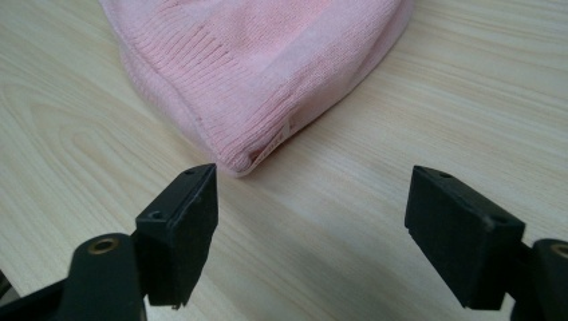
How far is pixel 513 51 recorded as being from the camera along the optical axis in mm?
165

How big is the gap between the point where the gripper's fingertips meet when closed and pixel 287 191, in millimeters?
34

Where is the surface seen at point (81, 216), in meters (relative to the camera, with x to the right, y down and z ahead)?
(-0.109, 0.030, 0.156)

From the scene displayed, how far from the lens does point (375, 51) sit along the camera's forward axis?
0.162 metres

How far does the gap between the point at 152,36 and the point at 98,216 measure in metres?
0.111

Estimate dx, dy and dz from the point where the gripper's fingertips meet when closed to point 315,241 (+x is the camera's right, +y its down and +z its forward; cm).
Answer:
(0.6, 3.0, 1.9)

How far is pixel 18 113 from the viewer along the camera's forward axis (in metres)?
0.202

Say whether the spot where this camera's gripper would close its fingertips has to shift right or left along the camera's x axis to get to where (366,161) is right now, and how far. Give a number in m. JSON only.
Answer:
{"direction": "right", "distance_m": 0.033}

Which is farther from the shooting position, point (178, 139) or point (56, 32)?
point (56, 32)

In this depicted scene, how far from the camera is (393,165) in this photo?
14.3cm

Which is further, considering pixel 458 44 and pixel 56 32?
pixel 56 32

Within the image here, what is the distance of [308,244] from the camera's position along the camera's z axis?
131mm

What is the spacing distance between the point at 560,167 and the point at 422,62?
0.278ft

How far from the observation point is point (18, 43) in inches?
9.59

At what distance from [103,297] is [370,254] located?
0.340 feet

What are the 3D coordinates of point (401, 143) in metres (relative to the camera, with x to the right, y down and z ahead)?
(0.060, -0.008, 0.148)

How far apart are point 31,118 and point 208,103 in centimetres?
14.3

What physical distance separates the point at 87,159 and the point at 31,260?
0.058 meters

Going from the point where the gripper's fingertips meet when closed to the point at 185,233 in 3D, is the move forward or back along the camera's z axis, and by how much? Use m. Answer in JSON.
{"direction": "back", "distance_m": 0.043}

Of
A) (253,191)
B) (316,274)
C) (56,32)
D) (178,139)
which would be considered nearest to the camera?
(316,274)

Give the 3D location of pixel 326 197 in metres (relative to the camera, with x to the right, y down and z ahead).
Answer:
(0.020, 0.018, 0.140)

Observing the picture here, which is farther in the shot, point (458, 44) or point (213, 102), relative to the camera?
point (458, 44)

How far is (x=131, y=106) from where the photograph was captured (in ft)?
0.620

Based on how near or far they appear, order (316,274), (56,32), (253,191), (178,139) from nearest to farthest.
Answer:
(316,274)
(253,191)
(178,139)
(56,32)

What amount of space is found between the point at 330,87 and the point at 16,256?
0.600 ft

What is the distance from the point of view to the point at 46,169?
17.5cm

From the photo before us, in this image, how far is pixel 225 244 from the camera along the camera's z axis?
5.38 inches
